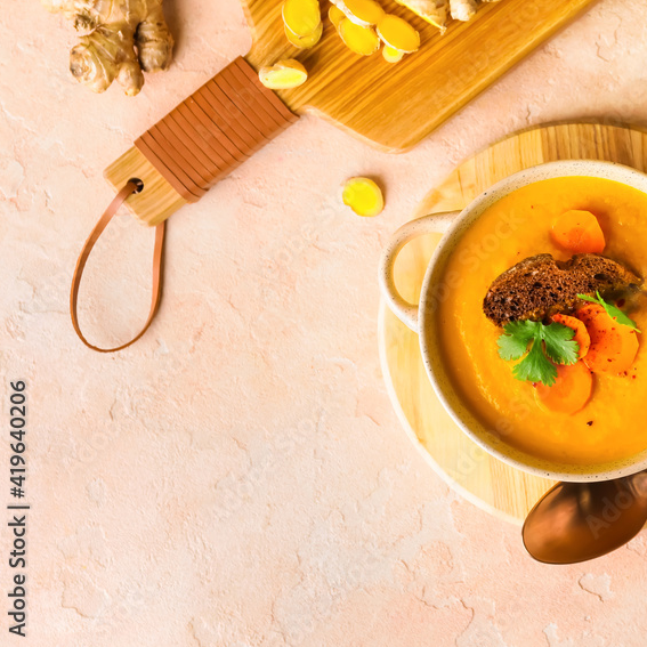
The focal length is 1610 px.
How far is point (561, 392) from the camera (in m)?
0.69
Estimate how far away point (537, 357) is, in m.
0.68
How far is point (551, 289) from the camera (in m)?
0.68
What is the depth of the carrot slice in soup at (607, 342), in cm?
68.4
